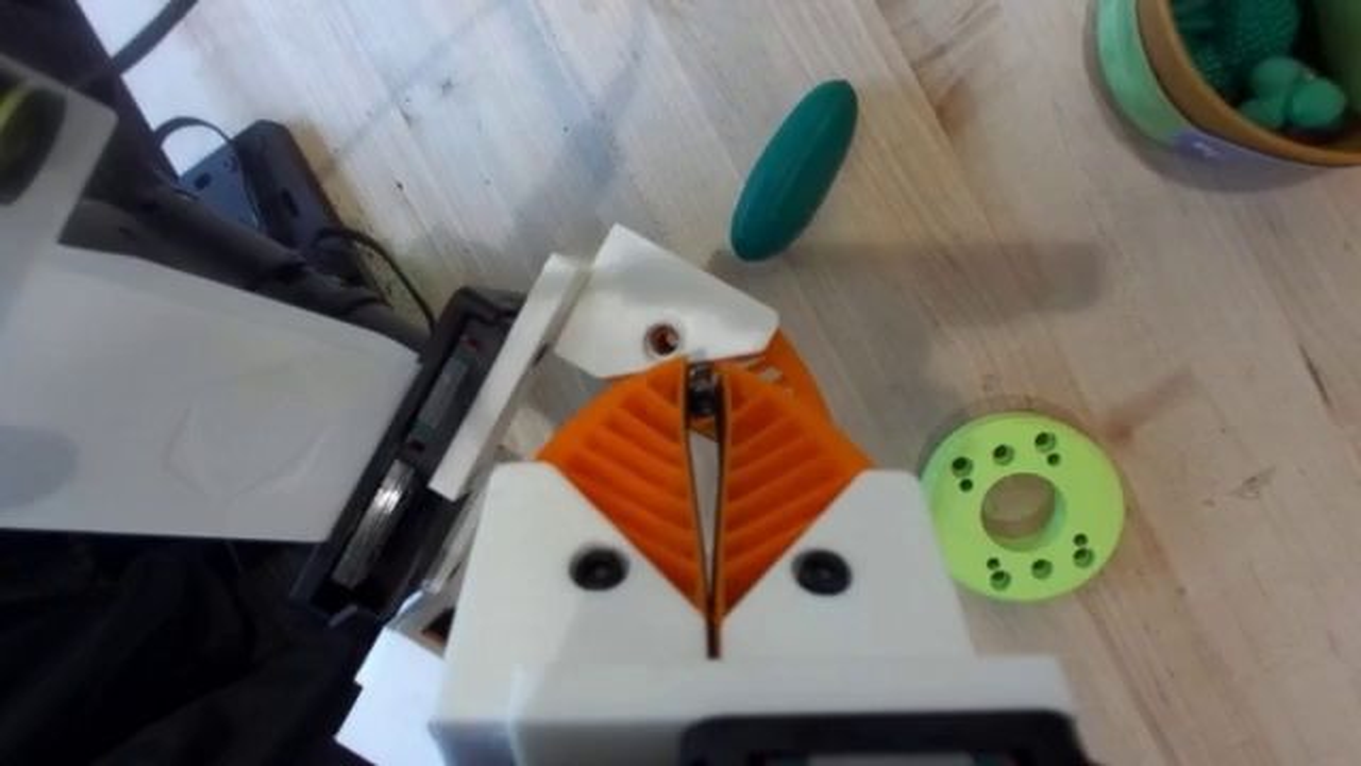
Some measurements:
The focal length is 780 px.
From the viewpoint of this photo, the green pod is 34 cm away.
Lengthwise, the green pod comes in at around 9 cm.
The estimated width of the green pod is 3 cm.
